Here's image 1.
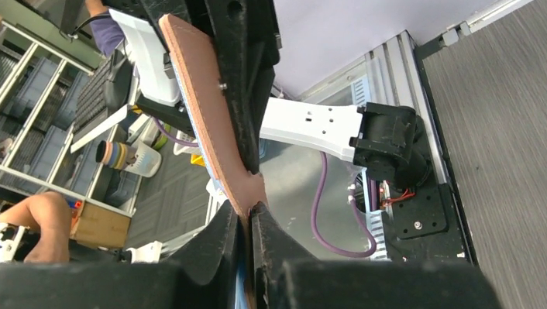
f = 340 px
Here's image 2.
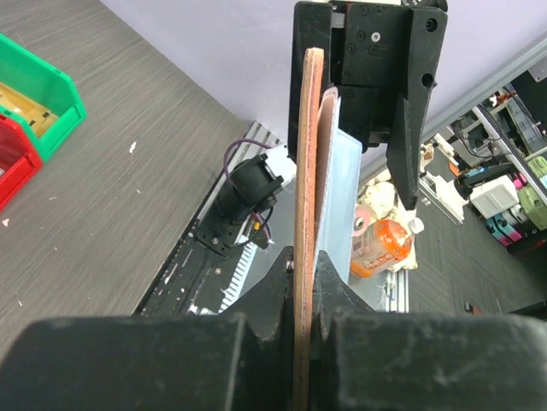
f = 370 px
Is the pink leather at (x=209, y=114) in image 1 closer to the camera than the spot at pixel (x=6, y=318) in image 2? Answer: Yes
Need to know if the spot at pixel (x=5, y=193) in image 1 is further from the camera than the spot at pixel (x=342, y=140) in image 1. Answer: Yes
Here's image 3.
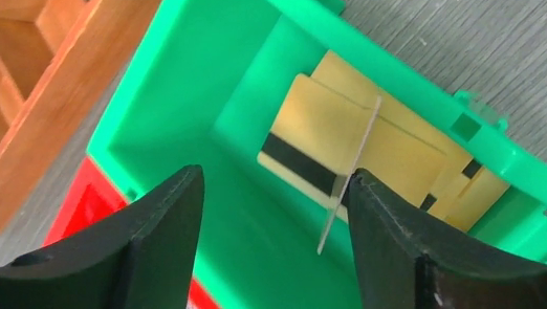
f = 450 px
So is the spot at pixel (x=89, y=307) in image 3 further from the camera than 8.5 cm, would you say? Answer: No
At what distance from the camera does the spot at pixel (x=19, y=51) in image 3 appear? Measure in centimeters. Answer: 31
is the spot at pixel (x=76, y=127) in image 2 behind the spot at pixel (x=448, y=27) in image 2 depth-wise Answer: No
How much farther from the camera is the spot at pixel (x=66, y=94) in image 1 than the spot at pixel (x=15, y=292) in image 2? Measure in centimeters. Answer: 320
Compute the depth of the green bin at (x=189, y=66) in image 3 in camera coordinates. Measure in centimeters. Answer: 21
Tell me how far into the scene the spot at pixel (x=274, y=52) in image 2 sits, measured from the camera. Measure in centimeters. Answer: 80
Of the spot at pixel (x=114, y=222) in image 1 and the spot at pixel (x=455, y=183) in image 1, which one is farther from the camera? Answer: spot at pixel (x=114, y=222) in image 1
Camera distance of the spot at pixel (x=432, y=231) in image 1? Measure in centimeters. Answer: 46
